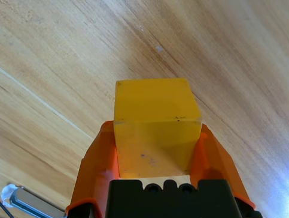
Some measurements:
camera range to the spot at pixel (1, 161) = 23.5 centimeters.
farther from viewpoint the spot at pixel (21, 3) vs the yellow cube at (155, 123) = The spot at pixel (21, 3).
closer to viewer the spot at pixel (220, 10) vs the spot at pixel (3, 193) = The spot at pixel (220, 10).
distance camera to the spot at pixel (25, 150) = 22.5 centimeters.
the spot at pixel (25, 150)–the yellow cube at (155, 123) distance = 17.0 centimeters.
